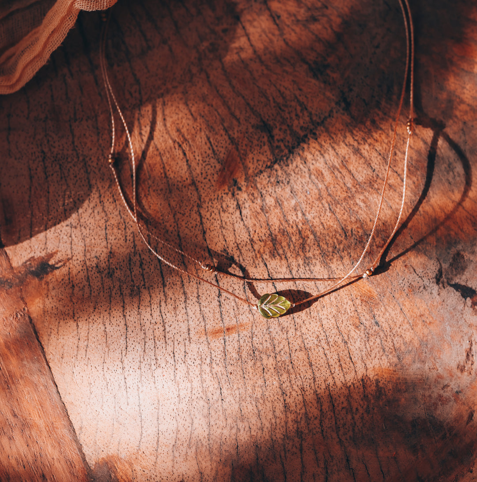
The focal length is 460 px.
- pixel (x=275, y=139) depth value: 18.1 cm
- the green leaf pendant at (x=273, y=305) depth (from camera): 16.7 cm
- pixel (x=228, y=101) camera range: 18.6 cm
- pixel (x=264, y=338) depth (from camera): 16.4 cm
